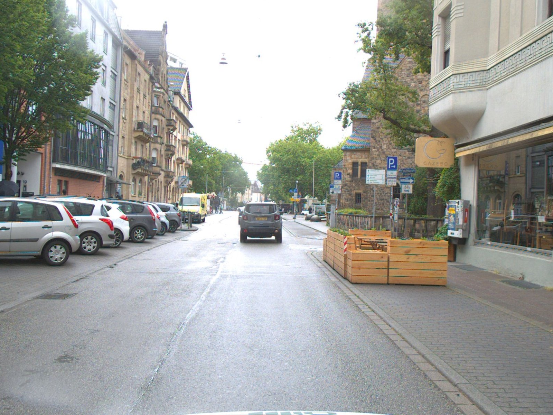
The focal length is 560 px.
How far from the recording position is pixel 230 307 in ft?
27.9

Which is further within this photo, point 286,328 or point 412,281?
point 412,281

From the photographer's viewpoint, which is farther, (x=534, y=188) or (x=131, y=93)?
(x=131, y=93)

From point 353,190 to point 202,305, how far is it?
148 feet

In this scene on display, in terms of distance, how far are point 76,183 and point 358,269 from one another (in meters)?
35.2

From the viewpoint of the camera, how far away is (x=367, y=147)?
52669 mm

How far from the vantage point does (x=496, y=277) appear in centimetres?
1313

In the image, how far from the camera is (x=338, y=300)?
948 cm

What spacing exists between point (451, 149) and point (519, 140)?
14.7 ft

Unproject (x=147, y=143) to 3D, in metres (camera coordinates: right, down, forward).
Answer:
(-14.96, -7.11, 64.46)

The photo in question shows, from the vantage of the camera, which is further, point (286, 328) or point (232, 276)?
point (232, 276)

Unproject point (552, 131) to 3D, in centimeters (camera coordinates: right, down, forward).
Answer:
(551, -144, 1126)

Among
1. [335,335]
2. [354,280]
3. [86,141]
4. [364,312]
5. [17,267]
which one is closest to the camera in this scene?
[335,335]

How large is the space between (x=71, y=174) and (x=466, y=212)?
32.7 metres

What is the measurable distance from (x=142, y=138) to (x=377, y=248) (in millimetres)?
51124

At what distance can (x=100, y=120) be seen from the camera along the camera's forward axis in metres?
43.5

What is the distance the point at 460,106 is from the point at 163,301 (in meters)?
10.4

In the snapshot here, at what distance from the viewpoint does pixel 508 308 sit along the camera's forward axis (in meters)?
9.10

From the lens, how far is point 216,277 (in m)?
12.4

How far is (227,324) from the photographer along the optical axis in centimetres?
734

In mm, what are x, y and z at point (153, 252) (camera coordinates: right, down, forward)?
(-3925, 1384, 17753)

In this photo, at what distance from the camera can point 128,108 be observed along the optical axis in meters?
57.6

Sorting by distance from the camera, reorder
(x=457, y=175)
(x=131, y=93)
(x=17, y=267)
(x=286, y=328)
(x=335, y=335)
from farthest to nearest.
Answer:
(x=131, y=93), (x=457, y=175), (x=17, y=267), (x=286, y=328), (x=335, y=335)
